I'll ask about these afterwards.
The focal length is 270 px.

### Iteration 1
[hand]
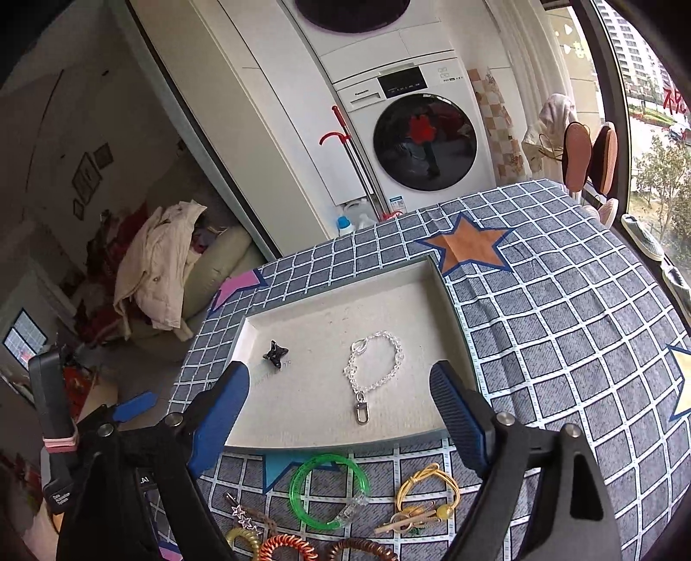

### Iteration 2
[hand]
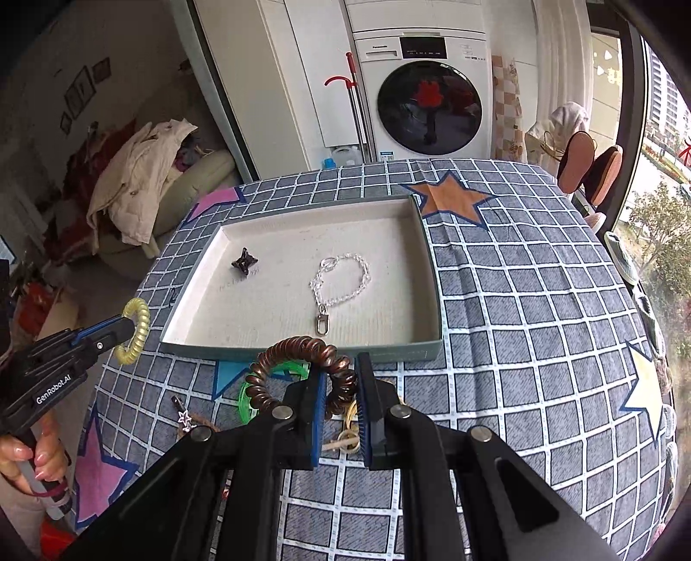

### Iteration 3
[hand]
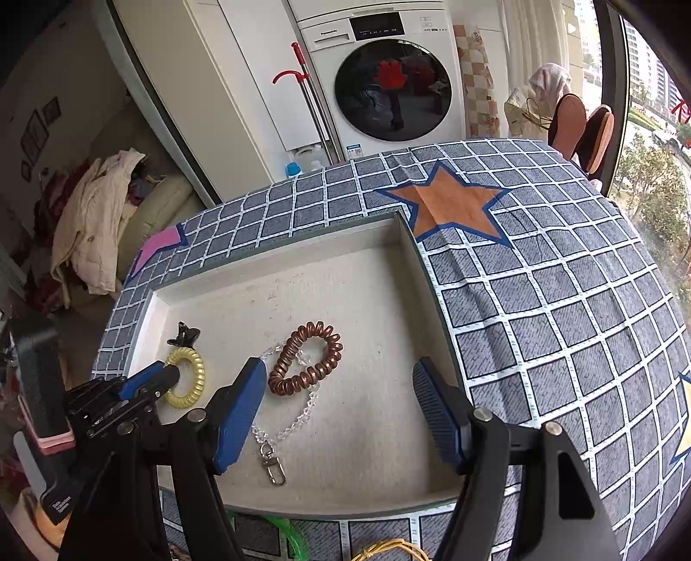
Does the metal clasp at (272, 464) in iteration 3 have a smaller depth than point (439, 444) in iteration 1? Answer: Yep
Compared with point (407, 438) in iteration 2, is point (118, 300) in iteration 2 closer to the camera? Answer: Nope
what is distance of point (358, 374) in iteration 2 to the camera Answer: 4.1 inches
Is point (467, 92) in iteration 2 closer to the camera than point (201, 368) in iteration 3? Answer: Nope
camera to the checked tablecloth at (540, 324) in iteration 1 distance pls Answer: 8.4 inches
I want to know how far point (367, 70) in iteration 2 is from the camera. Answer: 33.8 inches
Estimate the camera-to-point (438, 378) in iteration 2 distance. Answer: 8.0 inches
